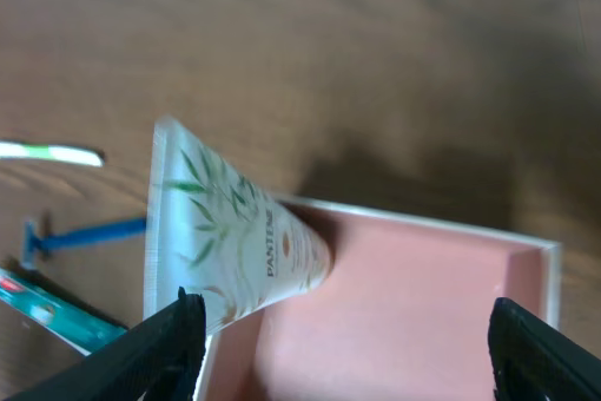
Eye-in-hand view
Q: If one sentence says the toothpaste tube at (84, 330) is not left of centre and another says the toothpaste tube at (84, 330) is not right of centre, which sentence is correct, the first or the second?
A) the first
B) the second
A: B)
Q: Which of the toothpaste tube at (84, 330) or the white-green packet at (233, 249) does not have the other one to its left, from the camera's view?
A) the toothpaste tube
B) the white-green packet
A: A)
